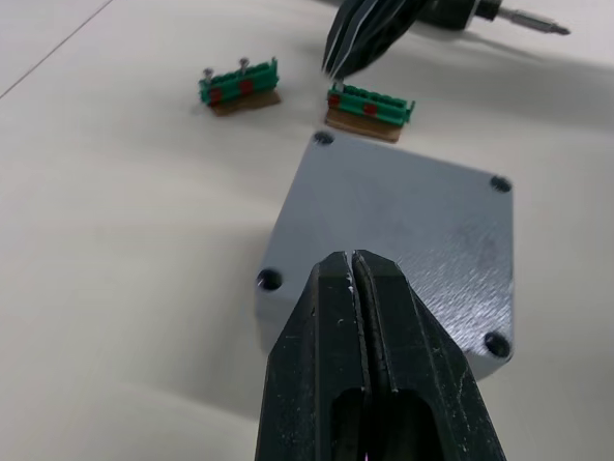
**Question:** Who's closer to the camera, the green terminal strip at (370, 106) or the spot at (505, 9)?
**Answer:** green terminal strip at (370, 106)

